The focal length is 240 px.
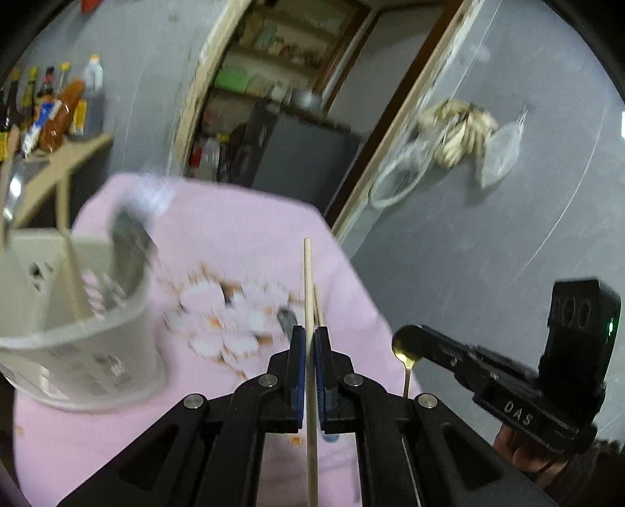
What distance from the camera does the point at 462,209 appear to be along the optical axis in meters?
0.667

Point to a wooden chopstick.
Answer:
(308,281)

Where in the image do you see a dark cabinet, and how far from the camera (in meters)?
[300, 156], 1.096 meters

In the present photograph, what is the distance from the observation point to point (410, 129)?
751mm

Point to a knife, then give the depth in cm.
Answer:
(286, 318), 28.3 cm

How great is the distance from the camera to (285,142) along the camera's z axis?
3.319ft

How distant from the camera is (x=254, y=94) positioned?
144.3 centimetres

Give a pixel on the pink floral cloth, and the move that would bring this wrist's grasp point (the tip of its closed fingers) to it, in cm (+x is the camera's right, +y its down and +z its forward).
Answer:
[242, 234], offset (-10.3, -9.3, 23.5)

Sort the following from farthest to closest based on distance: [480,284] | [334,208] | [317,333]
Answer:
[334,208] → [480,284] → [317,333]

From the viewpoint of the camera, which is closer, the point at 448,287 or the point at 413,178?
the point at 448,287

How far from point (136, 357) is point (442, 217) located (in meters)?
0.881

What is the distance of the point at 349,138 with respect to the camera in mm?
1119

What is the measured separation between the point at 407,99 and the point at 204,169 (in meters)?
1.317

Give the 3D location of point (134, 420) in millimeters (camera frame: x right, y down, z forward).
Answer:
(-141, 121, 127)

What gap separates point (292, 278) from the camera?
34.6 cm

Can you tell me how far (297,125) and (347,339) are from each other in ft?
3.335

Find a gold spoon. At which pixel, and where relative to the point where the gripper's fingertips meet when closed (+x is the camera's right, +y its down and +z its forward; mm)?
(406, 349), offset (73, 23, 31)

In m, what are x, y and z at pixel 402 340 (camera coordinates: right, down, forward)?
(0.070, 0.051, 0.165)

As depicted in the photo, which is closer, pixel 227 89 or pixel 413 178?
pixel 413 178

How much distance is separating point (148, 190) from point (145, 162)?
1.207ft

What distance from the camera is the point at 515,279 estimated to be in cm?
49.7

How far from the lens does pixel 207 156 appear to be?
4.522ft

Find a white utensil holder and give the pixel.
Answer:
[74,312]
